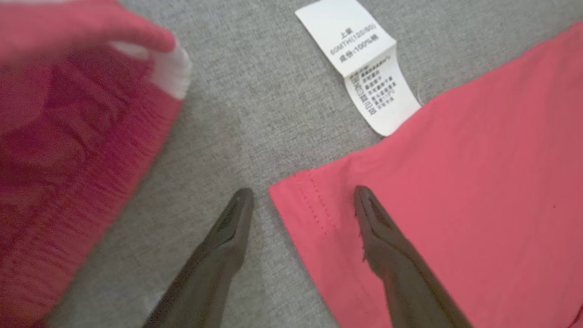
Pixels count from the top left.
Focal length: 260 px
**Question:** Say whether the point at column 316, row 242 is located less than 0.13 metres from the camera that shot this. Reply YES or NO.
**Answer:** YES.

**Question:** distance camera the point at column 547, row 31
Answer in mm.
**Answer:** 140 millimetres.

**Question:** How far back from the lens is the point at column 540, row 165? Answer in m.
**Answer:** 0.130 metres.

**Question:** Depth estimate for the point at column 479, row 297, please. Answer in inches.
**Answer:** 4.7 inches.

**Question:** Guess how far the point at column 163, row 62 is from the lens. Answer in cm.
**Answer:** 7.2 centimetres.

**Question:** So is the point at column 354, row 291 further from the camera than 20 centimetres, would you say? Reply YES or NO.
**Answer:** NO.

